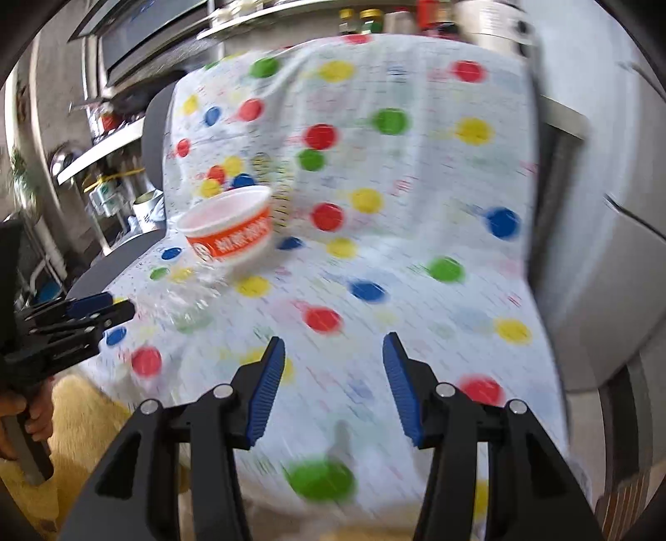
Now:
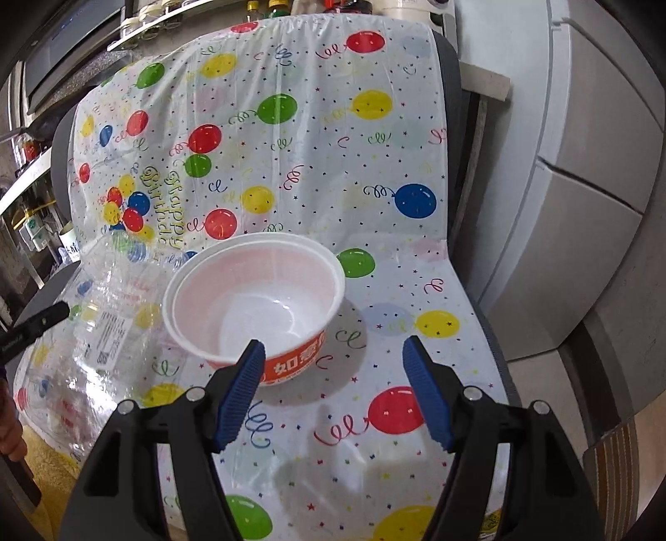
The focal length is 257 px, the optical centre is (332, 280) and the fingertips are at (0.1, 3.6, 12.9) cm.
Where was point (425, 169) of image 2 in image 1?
[514, 196]
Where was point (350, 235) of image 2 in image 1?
[445, 245]
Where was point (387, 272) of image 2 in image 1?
[474, 282]
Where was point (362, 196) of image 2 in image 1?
[459, 212]
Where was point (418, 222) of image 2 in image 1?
[504, 243]
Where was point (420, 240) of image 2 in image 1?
[504, 259]
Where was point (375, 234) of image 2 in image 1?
[466, 248]
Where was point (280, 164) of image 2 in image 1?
[389, 171]
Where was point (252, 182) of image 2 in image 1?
[362, 183]
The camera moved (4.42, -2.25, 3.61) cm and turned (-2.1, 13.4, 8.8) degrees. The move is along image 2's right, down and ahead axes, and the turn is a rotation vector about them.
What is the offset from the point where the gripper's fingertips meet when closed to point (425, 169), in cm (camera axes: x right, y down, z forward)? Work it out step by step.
Same point in image 1: (514, 196)
Lens distortion: too large to triangulate
Depth by eye: about 28.6 cm
Right of the camera: about 11.6 cm
Down from the camera: about -13.9 cm
From the fingertips = (right, down, depth) - fingertips = (11.6, -13.9, 28.6) - (0.1, 3.6, 12.9) = (11.5, -17.5, 15.7) cm
If I closed now, would that point be between the fingertips? no
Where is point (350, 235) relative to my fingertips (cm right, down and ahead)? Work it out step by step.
Same point in image 1: (445, 245)
Lens distortion: too large to triangulate
Depth by eye: about 32.4 cm
Right of the camera = (x - centre x) * depth / focal length = (350 - 332) * 32.4 / 257 = 2.3 cm
Down from the camera = (y - centre y) * depth / focal length = (235 - 280) * 32.4 / 257 = -5.7 cm
From the fingertips = (right, down, depth) - fingertips = (2.3, -5.7, 32.4) - (0.1, 3.6, 12.9) = (2.2, -9.3, 19.5) cm
If I closed now, would that point be between the fingertips? no
